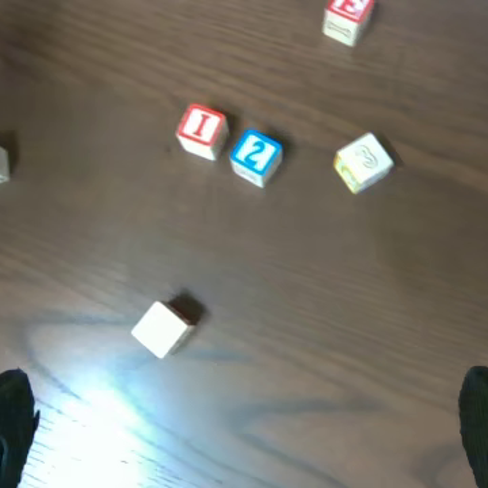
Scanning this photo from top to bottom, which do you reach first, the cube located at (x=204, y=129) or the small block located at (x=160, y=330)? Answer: the cube
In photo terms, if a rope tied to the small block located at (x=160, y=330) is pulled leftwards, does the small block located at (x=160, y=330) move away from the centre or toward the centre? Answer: away from the centre
